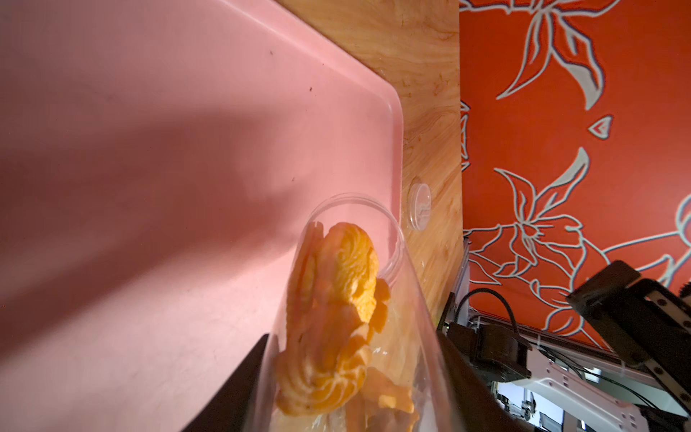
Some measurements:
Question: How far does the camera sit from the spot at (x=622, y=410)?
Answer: approx. 431 mm

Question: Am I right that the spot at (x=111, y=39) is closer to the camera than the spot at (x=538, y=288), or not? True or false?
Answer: true

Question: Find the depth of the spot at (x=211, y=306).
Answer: approx. 125 mm

